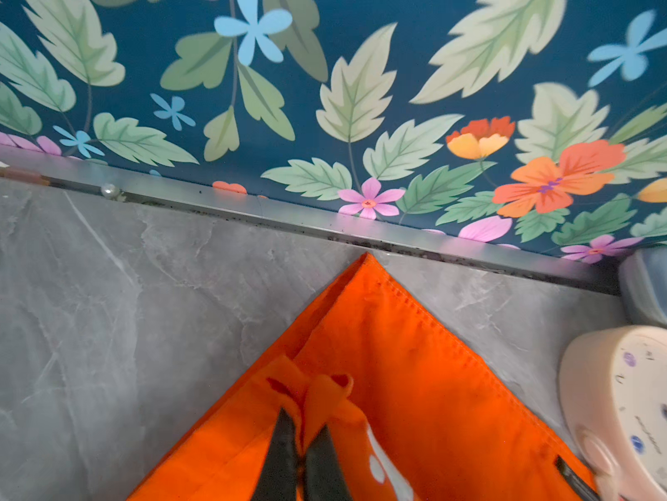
Q: How far away from the viewer does the spot at (102, 131) sit?
A: ~8 inches
Q: Which of the two, the spot at (86, 361) or the spot at (63, 177), is further from the camera?
A: the spot at (63, 177)
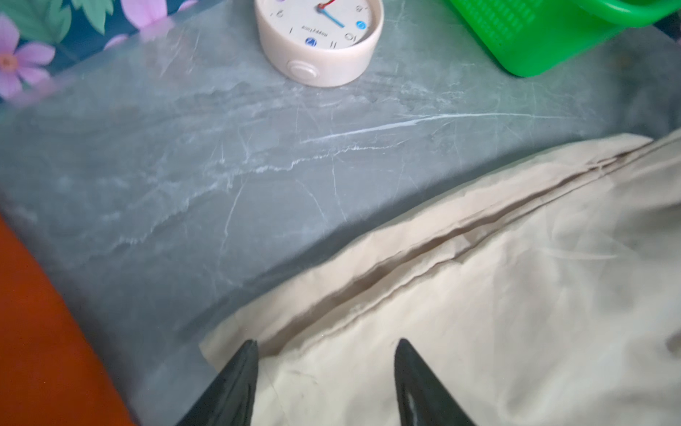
Q: How far away from the viewer does the spot at (428, 326) sit?
A: ~7 inches
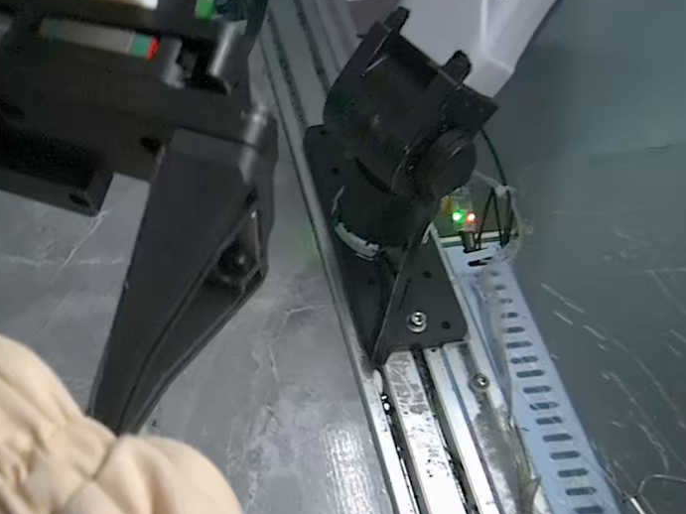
Q: How far away from the viewer does the spot at (268, 484) sit?
A: ~16 inches
